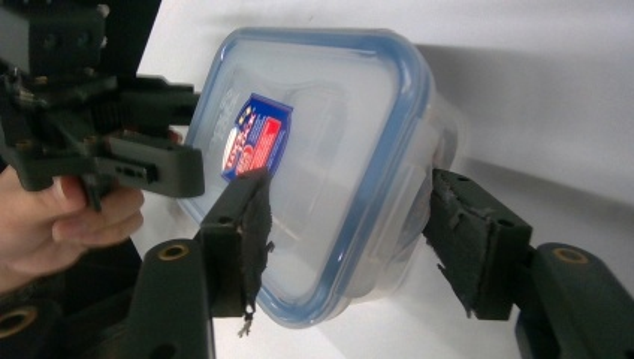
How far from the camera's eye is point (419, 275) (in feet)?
0.401

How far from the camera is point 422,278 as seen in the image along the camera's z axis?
0.121m

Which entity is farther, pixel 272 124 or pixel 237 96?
pixel 237 96

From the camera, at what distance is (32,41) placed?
0.162 meters

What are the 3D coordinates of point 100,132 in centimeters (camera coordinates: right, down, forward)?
(-12.9, -2.8, 19.3)

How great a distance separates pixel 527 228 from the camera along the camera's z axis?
0.065 metres

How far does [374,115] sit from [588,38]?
2.89 inches

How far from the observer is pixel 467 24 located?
5.03 inches

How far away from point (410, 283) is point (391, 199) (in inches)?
2.04

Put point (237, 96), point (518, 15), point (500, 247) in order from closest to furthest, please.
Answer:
1. point (500, 247)
2. point (518, 15)
3. point (237, 96)

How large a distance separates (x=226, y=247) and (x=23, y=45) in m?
0.178

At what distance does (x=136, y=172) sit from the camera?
0.137 meters

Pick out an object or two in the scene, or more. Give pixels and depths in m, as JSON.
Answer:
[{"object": "box", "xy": [337, 127], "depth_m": 0.098}]

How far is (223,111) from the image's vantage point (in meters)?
0.150

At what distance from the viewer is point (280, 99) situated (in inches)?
4.70

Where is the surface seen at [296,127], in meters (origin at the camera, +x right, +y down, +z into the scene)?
(-0.007, -0.017, 0.110)

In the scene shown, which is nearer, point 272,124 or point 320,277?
point 320,277

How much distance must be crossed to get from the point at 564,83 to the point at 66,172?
19.3 centimetres
